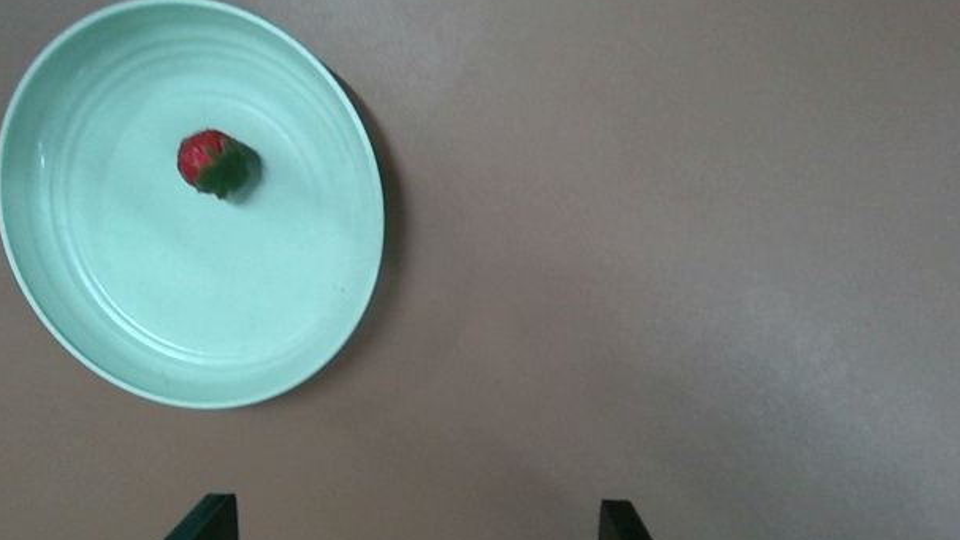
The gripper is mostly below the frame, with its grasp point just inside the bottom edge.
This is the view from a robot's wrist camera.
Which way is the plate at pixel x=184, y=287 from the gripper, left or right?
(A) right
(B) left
(B)
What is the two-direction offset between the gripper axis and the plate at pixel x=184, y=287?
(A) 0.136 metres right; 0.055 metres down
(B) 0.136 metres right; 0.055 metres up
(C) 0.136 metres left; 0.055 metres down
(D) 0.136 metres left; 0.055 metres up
(D)
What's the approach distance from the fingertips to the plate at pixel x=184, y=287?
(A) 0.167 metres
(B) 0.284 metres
(A)
